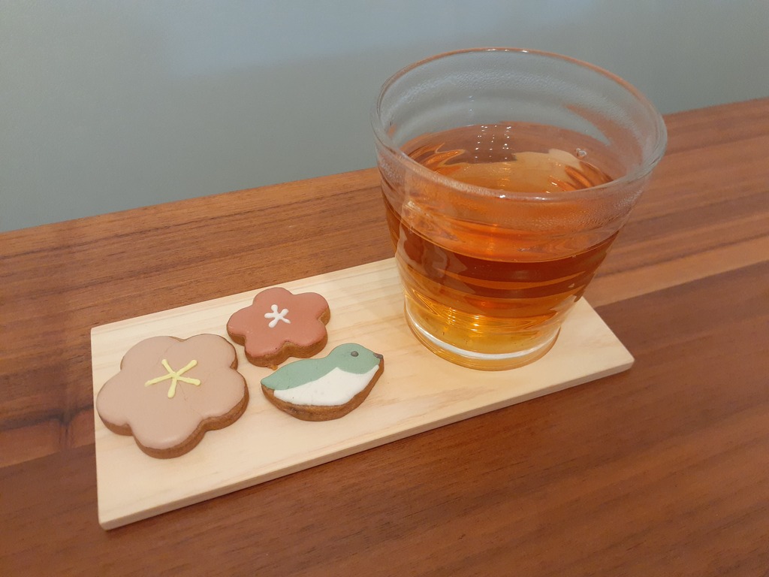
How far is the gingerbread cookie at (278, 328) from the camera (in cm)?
25.0
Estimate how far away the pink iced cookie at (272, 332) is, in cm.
25.0
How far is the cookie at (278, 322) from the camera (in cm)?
25.0
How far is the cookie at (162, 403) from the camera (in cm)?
22.7
